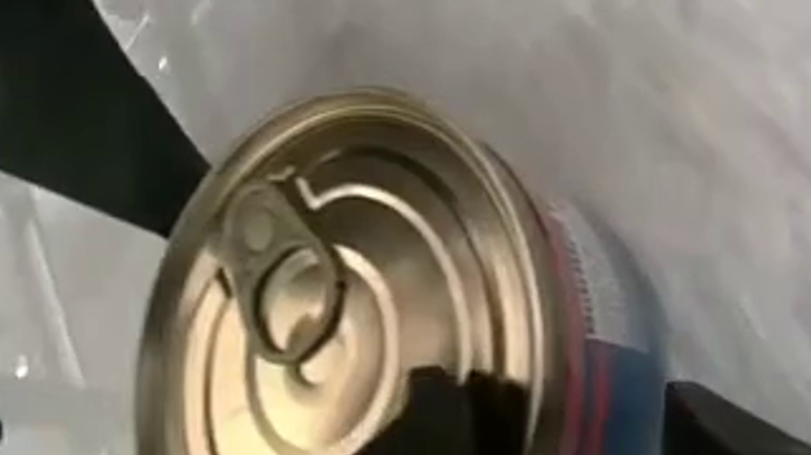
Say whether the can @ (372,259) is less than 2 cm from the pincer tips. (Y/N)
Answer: N.
